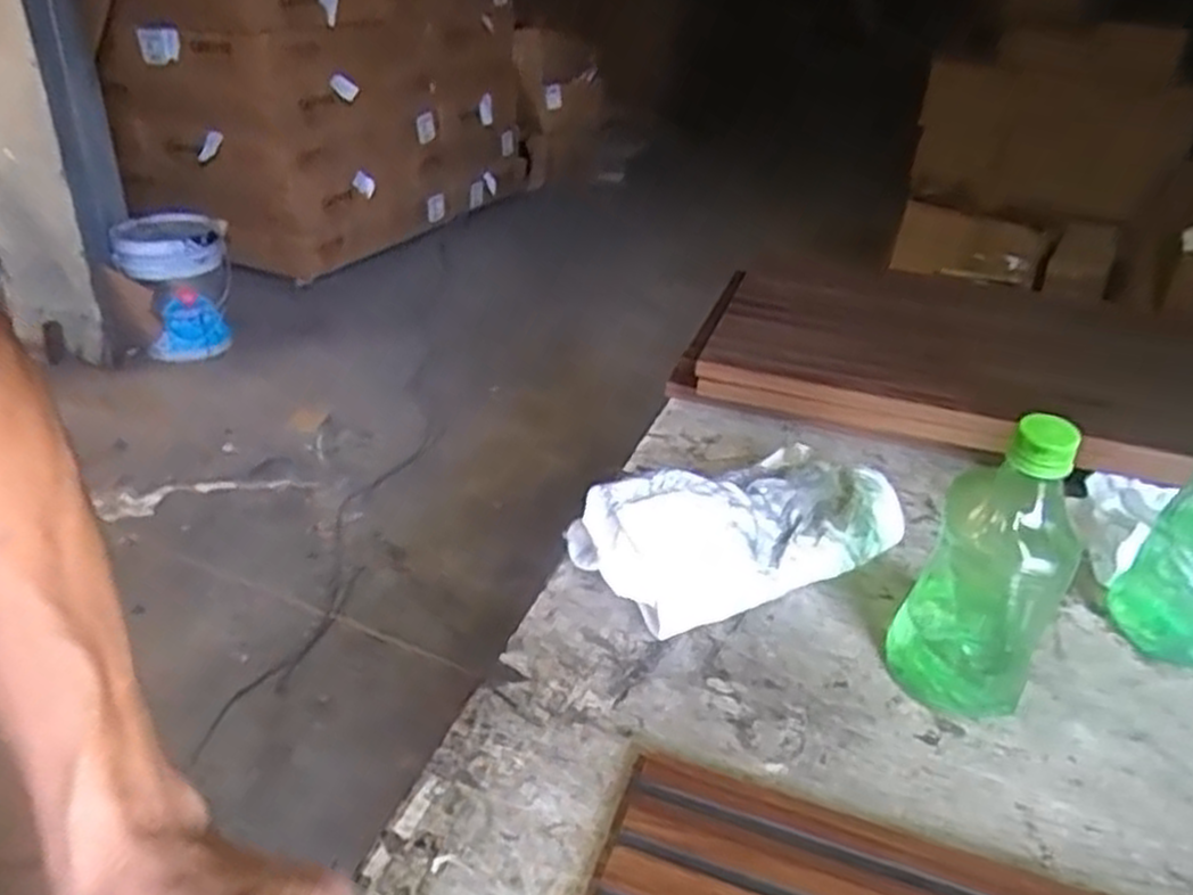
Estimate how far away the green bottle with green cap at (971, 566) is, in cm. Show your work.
Edge pixels: (1062, 416), (934, 707)
Real size ≈ 18.2 cm
Size in the image = sqrt((1062 - 934)^2 + (707 - 416)^2) = 318 px
Focal length ≈ 880 px
Depth = focal length * real size / size in the image = 880 * 18.2 / 318 = 50.4 cm
